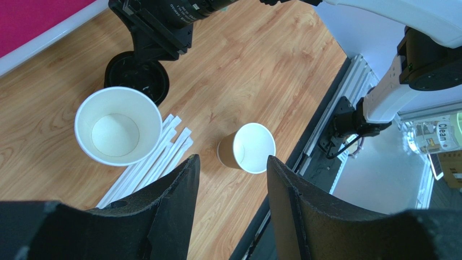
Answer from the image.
forward distance from the fingertips along the gripper's axis to the top cup at pixel x=117, y=125: 13.9 centimetres
distance, fingertips to the red cloth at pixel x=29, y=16: 32.0 centimetres
the top cup at pixel x=117, y=125 side-to-side offset from the gripper axis: left: 16.8 centimetres
